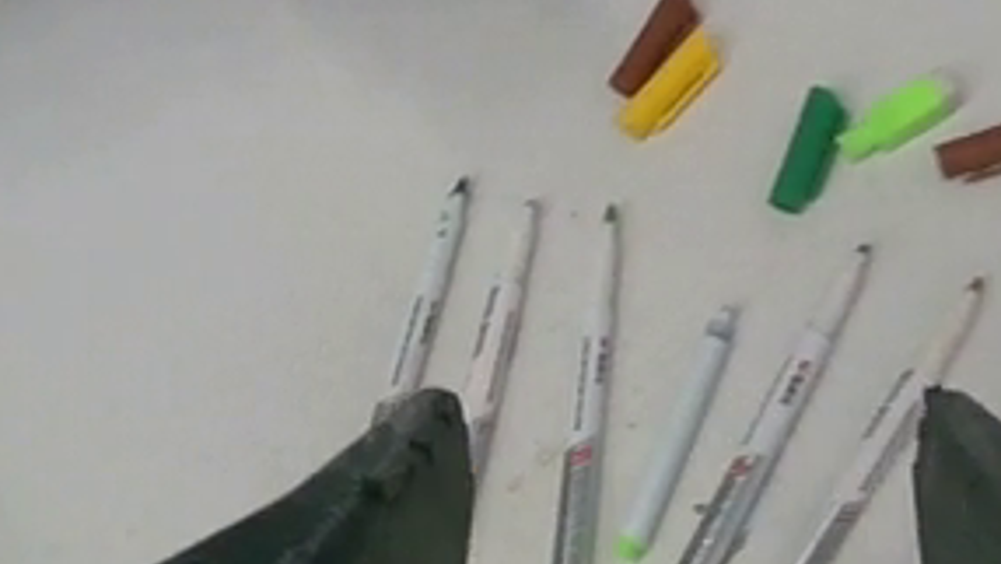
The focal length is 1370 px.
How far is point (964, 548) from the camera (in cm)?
12.4
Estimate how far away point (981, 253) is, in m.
0.417
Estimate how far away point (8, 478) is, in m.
0.473
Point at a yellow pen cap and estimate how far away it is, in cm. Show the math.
Pixel: (691, 64)
Opposite edges: (628, 135), (713, 42)
Apparent size = √((713 - 628)² + (135 - 42)²) = 126 px
True size ≈ 4.2 cm
Depth = focal length · true size / apparent size = 1370 · 4.2 / 126 = 45.7 cm
